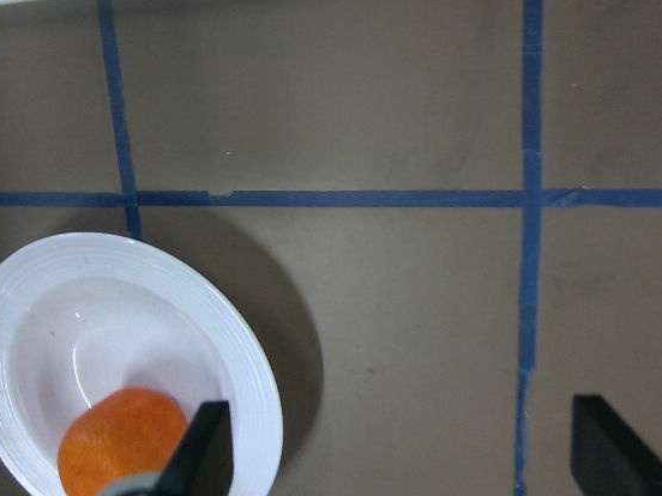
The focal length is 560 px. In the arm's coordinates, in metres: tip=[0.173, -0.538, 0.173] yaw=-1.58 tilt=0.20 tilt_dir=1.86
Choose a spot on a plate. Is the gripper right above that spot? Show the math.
Plate: pixel (42, 294)
Where the gripper would land: (432, 257)
Error right in the picture ~ -0.243 m
Error up in the picture ~ -0.024 m
Picture right, in the arm's axes = (cos(yaw), sin(yaw)) = (cos(-1.58), sin(-1.58)) = (-0.009, -1.000)
Picture up, in the arm's axes = (-sin(yaw), cos(yaw)) = (1.000, -0.009)
Move = error right * picture right + error up * picture up = -0.243 * (-0.009, -1.000) + (-0.024) * (1.000, -0.009) = (-0.022, 0.243) m
New position = tip + move = (0.173, -0.538) + (-0.022, 0.243) = (0.151, -0.295) m
Length of the move = sqrt((-0.022)**2 + 0.243**2) = 0.244 m
Lined up (within 0.02 m)? 0.244 >= 0.02, so no
